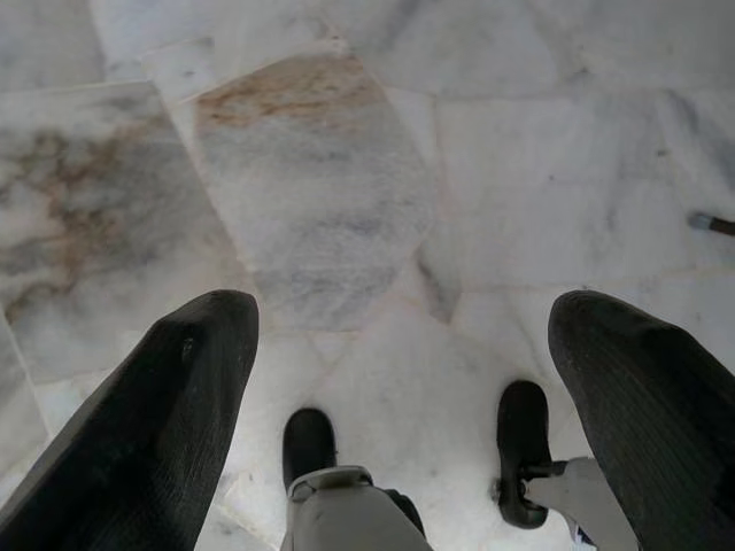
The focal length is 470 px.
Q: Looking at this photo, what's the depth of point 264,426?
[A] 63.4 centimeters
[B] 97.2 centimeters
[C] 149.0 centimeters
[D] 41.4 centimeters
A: [A]
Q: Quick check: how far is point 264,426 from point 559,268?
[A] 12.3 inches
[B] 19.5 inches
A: [B]
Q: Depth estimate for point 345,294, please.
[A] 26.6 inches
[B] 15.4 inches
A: [A]
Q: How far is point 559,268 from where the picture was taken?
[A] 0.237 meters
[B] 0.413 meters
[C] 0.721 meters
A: [C]
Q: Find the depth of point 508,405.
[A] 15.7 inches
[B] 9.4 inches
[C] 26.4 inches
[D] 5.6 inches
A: [C]
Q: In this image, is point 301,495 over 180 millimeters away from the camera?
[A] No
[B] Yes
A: [B]
